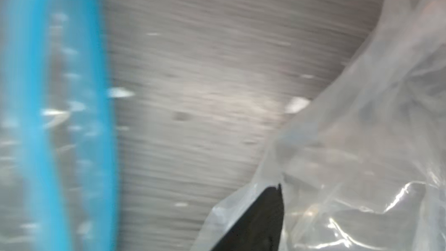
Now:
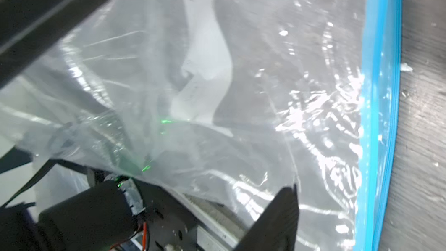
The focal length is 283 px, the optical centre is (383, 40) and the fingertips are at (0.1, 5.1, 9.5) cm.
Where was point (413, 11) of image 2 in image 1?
[119, 16]
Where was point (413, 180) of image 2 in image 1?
[152, 232]
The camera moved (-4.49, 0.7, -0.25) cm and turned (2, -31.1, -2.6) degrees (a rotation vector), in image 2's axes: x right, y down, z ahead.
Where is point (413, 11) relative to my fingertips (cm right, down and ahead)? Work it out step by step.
Same point in image 1: (119, 16)
Lens distortion: small
With the camera's turn undone = (119, 16) rotated by (-2, 31.1, 2.6) degrees = (324, 25)
Parallax in x = 324 - 413 = -89 px
Pixels from centre = 324 - 383 = -59 px
Depth = (focal length * move right - pixels from centre * move ahead) / parallax = (283 * (-4.49) - (-59) * (-0.25)) / (-89) = (-1270.67 - 14.75) / (-89) = -1285.42 / (-89) = 14.4 cm
Right of the camera = (x - centre x) * depth / focal length = (413 - 383) * 14.4 / 283 = 1.5 cm
Down from the camera = (y - centre y) * depth / focal length = (11 - 40) * 14.4 / 283 = -1.5 cm
Offset = (right, down, depth) - fingertips = (1.5, -1.5, 14.4) - (0.1, 5.1, 9.5) = (1.4, -6.6, 4.9) cm
Between the fingers? no
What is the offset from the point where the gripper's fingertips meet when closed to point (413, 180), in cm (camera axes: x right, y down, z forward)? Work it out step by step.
Same point in image 1: (152, 232)
Lens distortion: small
With the camera's turn undone = (152, 232) rotated by (-2, 31.1, 2.6) degrees = (334, 196)
Parallax in x = 334 - 413 = -79 px
Pixels from centre = 334 - 383 = -49 px
Depth = (focal length * move right - pixels from centre * move ahead) / parallax = (283 * (-4.49) - (-49) * (-0.25)) / (-79) = (-1270.67 - 12.25) / (-79) = -1282.92 / (-79) = 16.2 cm
Right of the camera ≈ 1.7 cm
Down from the camera ≈ 7.5 cm
Offset = (right, down, depth) - fingertips = (1.7, 7.5, 16.2) - (0.1, 5.1, 9.5) = (1.6, 2.4, 6.7) cm
Between the fingers? no
